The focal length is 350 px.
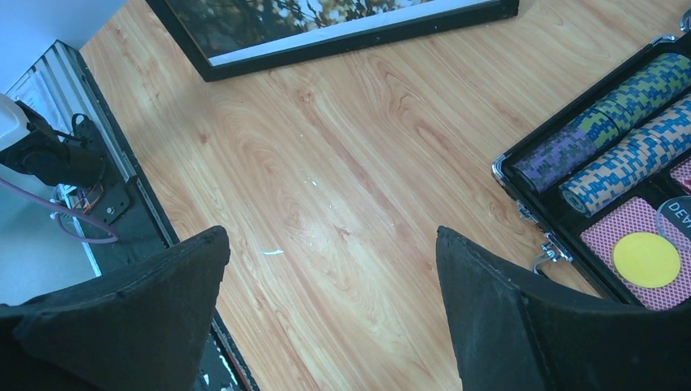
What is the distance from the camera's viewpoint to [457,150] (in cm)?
40.9

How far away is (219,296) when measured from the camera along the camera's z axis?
473 millimetres

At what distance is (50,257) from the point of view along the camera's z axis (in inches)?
22.83

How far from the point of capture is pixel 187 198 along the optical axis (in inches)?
20.40

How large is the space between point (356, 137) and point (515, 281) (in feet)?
1.242

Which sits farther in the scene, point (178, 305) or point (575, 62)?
point (575, 62)

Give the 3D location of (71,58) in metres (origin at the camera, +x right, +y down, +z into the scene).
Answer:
(-0.516, -0.258, 0.660)

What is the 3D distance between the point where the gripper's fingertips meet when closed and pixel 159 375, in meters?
0.077

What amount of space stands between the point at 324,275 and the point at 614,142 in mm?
337

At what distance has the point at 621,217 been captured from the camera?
330 mm

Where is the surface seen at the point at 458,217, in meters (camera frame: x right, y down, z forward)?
(0.132, 0.028, 0.397)

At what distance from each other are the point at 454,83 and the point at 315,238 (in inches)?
10.09

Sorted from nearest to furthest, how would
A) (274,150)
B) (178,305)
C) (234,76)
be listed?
(178,305)
(274,150)
(234,76)

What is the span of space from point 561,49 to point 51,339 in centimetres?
48.6

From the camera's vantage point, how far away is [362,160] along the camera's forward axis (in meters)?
0.443

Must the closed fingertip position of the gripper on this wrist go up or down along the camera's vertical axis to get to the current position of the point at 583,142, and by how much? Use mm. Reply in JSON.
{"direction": "up", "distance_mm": 67}

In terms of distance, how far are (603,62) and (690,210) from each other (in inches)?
6.82

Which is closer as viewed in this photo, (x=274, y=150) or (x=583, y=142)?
(x=583, y=142)

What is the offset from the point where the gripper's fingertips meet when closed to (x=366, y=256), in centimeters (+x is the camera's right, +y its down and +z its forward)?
(3.5, 5.7, 27.2)

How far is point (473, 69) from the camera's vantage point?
42.0 centimetres

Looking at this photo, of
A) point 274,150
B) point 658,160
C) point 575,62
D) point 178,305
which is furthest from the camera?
point 274,150

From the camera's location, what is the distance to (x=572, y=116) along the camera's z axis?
0.351 meters

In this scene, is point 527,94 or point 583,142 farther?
point 527,94

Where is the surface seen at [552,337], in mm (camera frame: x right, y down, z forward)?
(39, 26, 63)

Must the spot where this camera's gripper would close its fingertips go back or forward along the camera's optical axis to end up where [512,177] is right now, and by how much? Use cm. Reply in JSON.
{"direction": "forward", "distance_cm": 20.2}

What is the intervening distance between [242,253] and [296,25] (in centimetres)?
31.0

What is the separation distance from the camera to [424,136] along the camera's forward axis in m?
0.424
